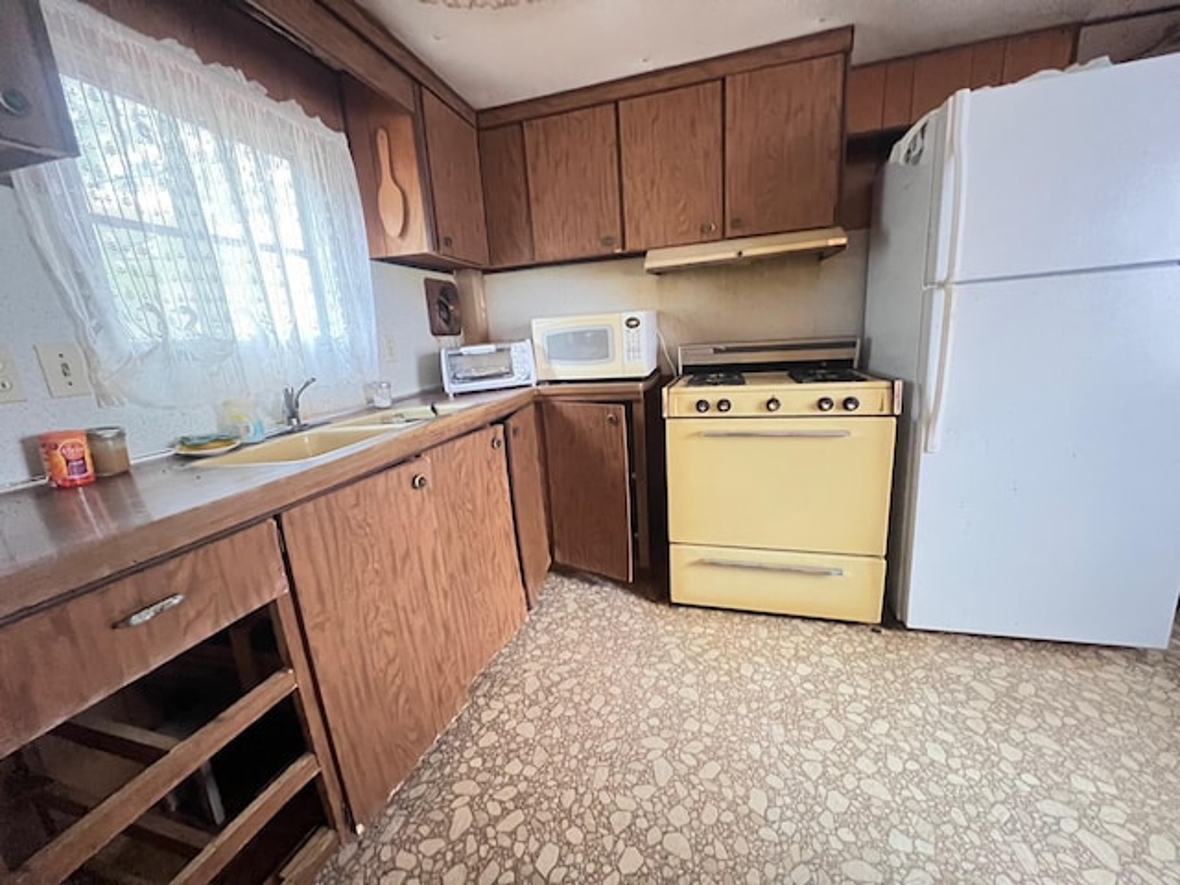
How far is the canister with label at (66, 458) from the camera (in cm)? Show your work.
Endpoints: (59, 430), (73, 487)
True size ≈ 11.7 cm
Size in pixels = √((73 - 59)² + (487 - 430)²) = 59 px
Focal length ≈ 480 px
Depth = focal length × true size / size in pixels = 480 × 11.7 / 59 = 95.2 cm
